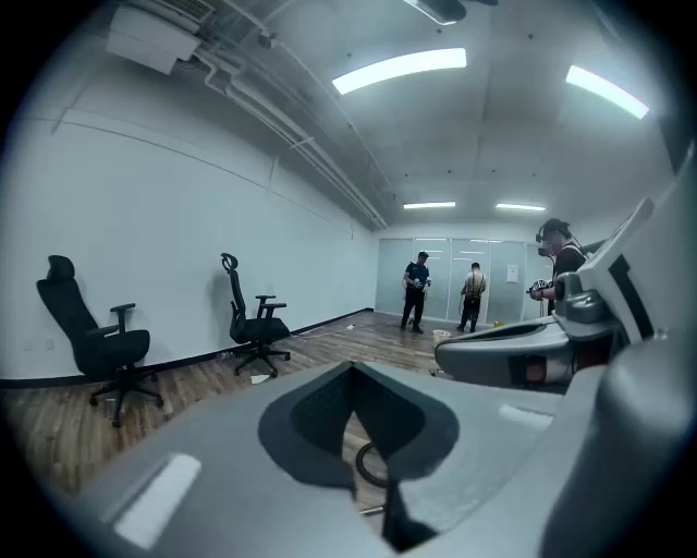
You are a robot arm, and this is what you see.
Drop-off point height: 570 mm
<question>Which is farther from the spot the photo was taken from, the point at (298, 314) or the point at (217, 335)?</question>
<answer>The point at (298, 314)</answer>
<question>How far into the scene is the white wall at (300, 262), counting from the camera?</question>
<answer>Roughly 2.64 m</answer>
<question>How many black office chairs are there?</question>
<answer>There are two black office chairs.</answer>
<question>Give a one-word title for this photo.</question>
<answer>Workspace</answer>
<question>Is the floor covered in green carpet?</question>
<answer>No, the floor has a brown wood look.</answer>
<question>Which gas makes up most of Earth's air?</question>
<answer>Nitrogen gas</answer>
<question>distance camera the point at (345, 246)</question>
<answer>Roughly 3.84 m</answer>
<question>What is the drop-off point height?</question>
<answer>The drop-off point height is 570 mm.</answer>
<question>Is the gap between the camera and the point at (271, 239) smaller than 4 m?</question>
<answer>Yes</answer>
